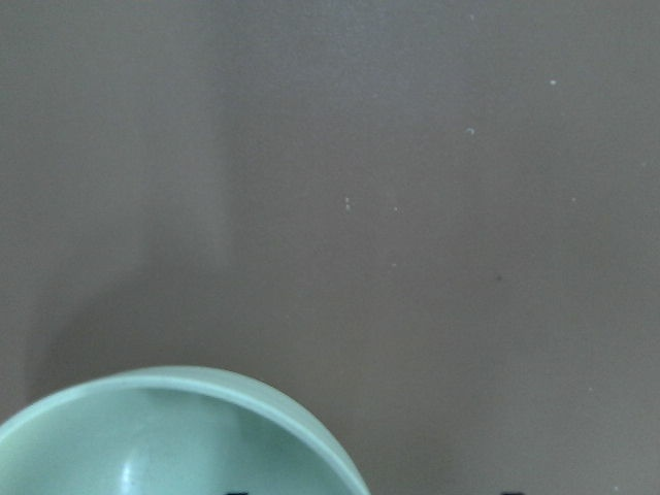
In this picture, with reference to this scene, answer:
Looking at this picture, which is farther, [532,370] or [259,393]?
[532,370]

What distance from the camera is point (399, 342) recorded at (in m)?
0.183

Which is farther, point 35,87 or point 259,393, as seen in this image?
point 35,87

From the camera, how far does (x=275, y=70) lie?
176 mm

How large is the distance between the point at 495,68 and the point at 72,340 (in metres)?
0.191

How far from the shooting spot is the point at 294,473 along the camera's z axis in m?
0.185

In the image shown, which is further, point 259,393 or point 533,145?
point 533,145

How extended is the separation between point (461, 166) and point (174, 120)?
0.108 meters

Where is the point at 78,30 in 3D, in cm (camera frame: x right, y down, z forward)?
(-9.3, -8.0, 17.6)

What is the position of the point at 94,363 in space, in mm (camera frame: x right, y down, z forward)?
(-93, 46, 187)

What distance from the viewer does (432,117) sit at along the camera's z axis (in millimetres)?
176

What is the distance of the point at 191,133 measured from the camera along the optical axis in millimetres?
178

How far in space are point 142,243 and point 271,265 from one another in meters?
0.050

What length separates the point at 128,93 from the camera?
0.582ft

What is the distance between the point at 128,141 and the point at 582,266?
6.96 inches

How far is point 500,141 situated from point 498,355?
0.081 m

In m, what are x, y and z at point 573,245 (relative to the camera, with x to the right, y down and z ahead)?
(0.091, 0.000, 0.178)

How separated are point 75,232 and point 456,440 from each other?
0.550 feet

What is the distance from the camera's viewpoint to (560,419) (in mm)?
184

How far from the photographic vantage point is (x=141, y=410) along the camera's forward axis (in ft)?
0.585

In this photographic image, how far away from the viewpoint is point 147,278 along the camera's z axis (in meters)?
0.183
